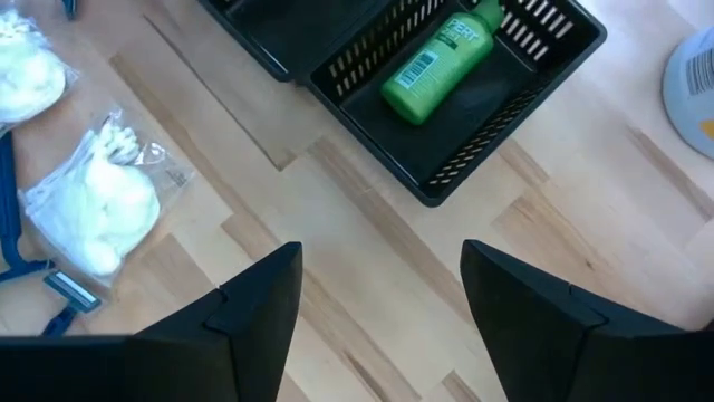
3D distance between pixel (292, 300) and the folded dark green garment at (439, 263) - Not in view
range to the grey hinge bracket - Not found
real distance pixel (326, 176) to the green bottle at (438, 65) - 11.1 cm
